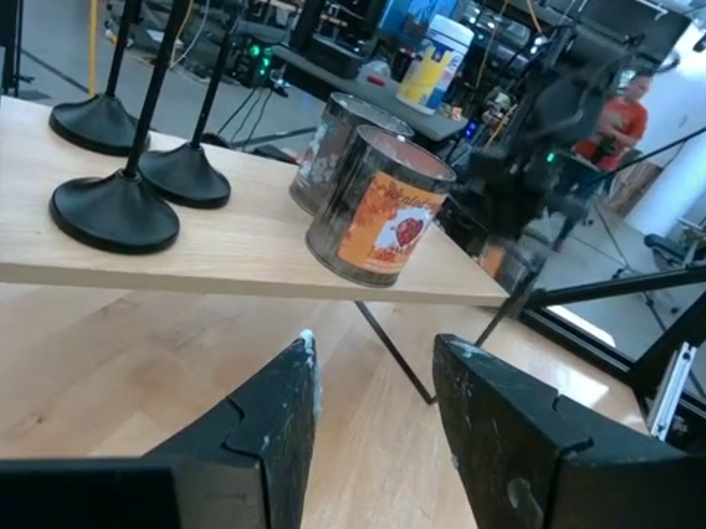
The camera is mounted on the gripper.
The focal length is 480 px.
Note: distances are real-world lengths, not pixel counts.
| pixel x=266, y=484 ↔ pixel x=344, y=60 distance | 117.8 cm |
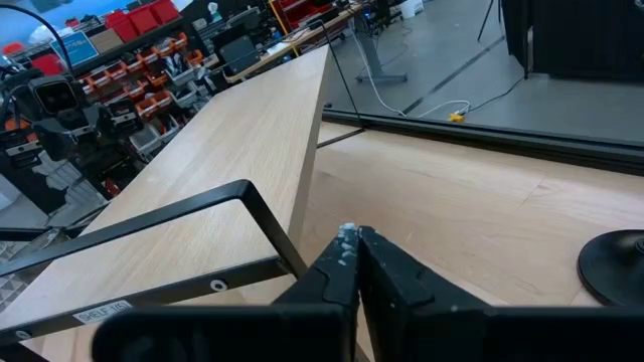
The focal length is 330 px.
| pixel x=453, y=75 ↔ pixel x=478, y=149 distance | 282.6 cm |
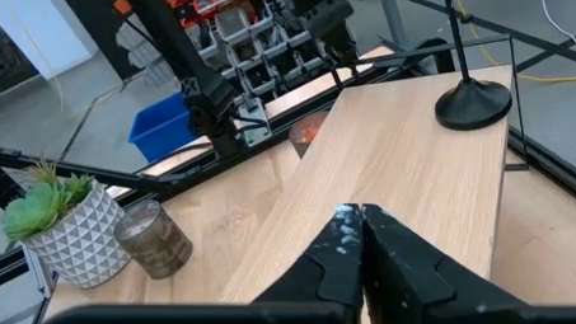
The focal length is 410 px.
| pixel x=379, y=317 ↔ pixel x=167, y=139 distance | 256.8 cm |
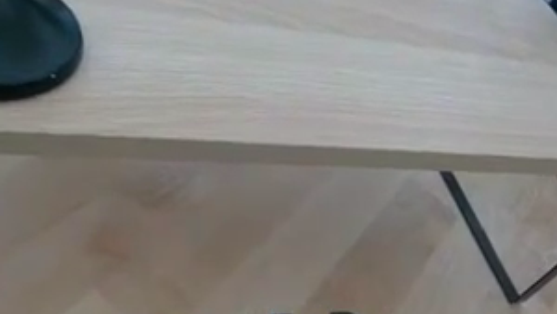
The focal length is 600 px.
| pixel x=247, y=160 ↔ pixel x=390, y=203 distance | 25.2 cm |
